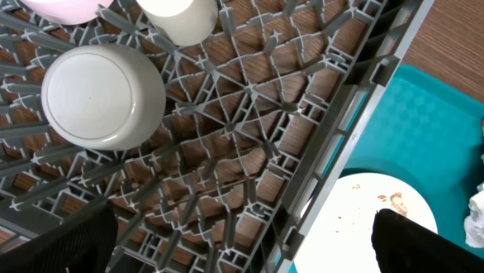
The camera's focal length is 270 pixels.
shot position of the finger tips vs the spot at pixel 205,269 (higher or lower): higher
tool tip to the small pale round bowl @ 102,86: 21.5 cm
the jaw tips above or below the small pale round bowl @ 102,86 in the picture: below
